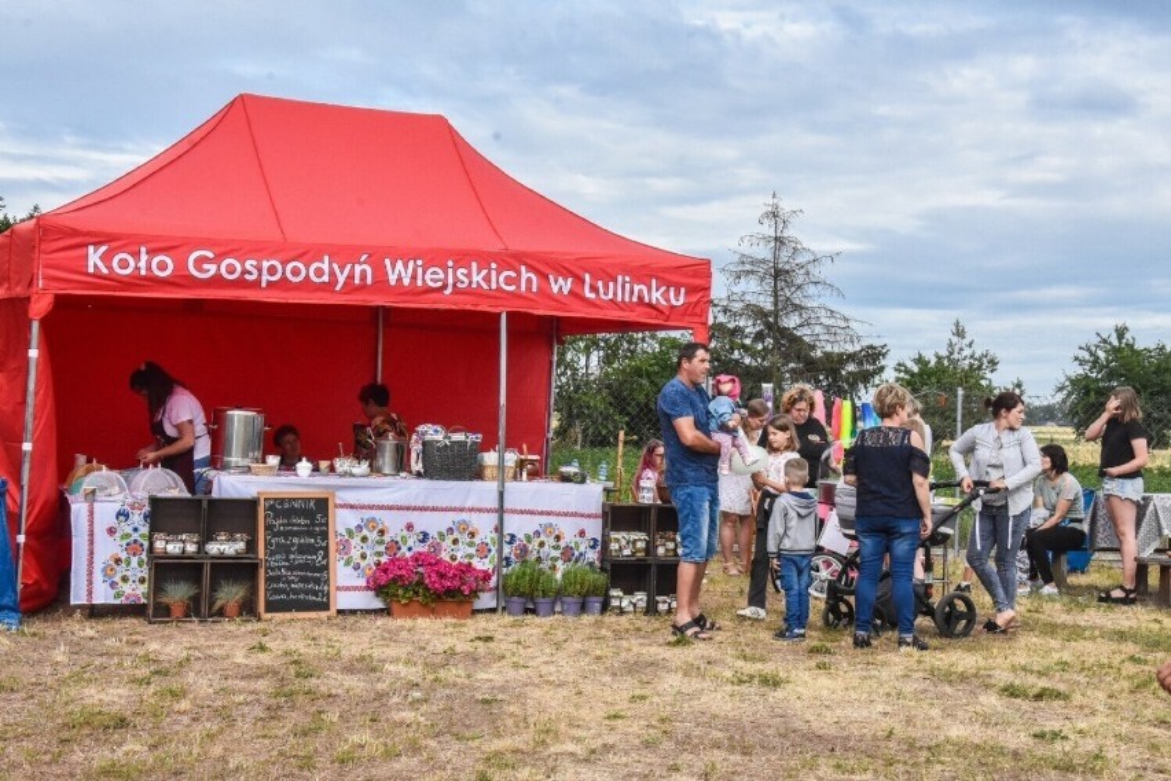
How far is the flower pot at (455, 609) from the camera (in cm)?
973.4
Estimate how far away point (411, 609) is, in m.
9.633
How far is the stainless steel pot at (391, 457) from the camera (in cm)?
993.0
